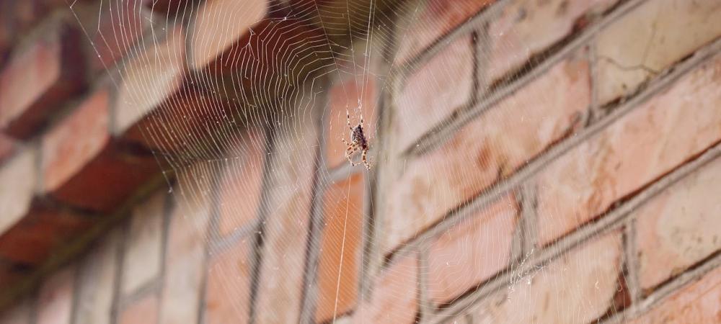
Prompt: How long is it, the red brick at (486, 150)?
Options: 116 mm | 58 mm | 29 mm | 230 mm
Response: 230 mm

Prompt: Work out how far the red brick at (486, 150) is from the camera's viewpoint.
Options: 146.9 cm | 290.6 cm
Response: 146.9 cm

